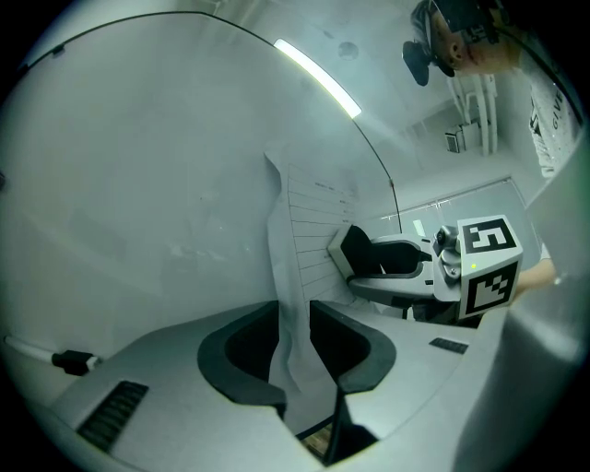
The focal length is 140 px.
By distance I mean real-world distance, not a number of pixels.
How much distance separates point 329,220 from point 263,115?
0.18m

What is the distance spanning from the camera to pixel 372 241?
8.09 inches

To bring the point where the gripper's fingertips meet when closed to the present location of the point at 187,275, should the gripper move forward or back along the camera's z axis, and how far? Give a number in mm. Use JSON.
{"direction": "back", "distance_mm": 28}

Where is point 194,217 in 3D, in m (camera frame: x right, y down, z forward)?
(-0.075, -0.014, 0.092)

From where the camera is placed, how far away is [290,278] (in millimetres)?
134

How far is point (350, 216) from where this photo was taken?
0.24m

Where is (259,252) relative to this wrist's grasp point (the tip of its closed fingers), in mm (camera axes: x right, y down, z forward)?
(-39, -38, 11)

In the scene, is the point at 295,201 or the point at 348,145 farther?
the point at 348,145

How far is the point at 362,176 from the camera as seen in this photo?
346mm

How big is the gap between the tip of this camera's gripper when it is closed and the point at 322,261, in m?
0.07

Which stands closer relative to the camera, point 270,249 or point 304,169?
point 270,249

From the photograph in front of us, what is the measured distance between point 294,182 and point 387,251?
16.3 cm

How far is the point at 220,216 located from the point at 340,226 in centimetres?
16.9

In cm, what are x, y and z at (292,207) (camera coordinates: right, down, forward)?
(-0.2, -3.1, 15.4)

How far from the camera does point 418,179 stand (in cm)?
155.6

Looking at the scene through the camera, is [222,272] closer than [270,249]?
Yes

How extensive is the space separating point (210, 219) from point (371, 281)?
175 millimetres

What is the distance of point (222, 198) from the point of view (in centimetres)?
10.8

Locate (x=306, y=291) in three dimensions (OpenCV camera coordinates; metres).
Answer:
(0.013, 0.061, 0.143)

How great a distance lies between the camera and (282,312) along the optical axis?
120 mm

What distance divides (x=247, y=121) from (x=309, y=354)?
11.26 inches

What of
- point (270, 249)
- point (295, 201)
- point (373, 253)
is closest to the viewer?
point (270, 249)

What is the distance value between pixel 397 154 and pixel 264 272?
2.68m

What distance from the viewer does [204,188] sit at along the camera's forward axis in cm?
9.9

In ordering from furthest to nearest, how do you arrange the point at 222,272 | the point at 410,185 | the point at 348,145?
the point at 410,185 → the point at 348,145 → the point at 222,272

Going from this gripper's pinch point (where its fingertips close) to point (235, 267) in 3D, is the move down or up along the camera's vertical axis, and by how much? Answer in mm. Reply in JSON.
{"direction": "up", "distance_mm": 27}

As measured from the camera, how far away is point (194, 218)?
0.09 m
